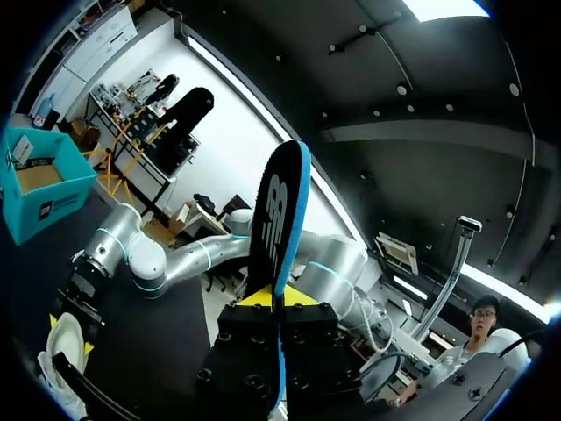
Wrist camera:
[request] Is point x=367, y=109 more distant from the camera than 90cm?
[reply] yes
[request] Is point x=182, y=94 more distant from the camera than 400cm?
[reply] no
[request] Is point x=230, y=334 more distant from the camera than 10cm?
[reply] no
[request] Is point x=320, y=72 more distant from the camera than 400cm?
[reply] no
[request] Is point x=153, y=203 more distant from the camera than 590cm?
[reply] no
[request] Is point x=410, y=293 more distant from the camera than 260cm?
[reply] yes
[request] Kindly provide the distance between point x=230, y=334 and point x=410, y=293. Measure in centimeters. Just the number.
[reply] 632
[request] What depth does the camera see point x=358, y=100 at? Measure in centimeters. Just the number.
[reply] 208
